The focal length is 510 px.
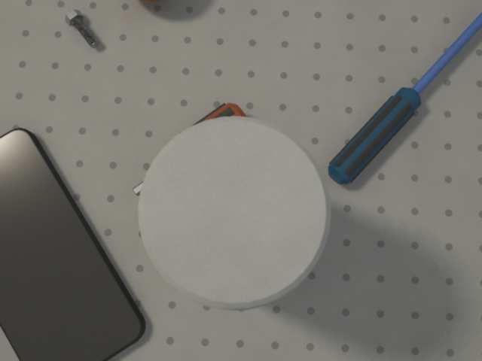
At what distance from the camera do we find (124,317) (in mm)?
290

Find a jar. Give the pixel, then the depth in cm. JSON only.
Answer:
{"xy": [234, 213], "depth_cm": 16.8}

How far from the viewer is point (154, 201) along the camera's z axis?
16.9cm

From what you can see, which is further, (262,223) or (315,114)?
(315,114)

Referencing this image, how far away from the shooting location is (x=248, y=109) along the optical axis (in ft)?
1.03

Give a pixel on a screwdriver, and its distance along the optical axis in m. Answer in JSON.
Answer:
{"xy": [390, 118], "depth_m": 0.298}

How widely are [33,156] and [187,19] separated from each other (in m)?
0.13

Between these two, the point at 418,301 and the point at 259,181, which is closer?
the point at 259,181

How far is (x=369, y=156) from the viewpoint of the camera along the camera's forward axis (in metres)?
0.30

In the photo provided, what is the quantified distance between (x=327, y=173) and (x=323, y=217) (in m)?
0.14

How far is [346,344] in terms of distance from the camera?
0.30m

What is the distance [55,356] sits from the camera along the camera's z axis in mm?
287

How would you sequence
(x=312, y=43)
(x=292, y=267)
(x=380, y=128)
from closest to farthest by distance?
(x=292, y=267) < (x=380, y=128) < (x=312, y=43)

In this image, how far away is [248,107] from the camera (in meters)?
0.32

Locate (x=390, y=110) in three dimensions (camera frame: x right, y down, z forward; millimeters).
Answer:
(87, -41, 299)

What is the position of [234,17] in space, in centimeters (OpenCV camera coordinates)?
(-0.4, -10.3, 32.2)

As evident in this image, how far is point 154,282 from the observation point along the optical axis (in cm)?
30.1

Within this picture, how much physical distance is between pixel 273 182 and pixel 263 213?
11 millimetres
